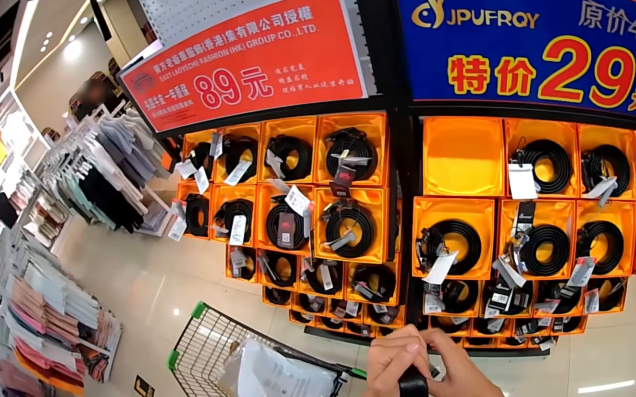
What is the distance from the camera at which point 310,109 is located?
0.562 m

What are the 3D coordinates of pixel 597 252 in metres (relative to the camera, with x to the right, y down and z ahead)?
(0.529, 0.107, 0.368)

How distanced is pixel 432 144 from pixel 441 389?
0.424m

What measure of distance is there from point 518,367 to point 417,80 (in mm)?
1583

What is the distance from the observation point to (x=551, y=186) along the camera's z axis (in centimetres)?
40.2

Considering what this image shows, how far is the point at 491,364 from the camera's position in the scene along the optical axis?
1164 mm

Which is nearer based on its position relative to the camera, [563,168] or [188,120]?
[563,168]

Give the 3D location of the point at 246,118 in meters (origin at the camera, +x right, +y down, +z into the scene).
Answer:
(-0.168, -0.177, 0.637)

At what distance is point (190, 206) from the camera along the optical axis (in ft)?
2.604

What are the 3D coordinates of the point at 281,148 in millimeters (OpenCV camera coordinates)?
(-84, -110, 652)

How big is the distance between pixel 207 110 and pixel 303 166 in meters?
0.261

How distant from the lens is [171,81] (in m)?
0.572

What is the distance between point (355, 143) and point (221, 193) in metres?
0.390

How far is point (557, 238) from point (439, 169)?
273 millimetres

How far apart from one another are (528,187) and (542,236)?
0.107m

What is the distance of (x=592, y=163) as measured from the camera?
1.184 feet

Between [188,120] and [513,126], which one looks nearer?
[513,126]

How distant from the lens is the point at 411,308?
1.180 m

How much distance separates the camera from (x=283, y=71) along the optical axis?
480 mm

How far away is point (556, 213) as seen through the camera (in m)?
0.411
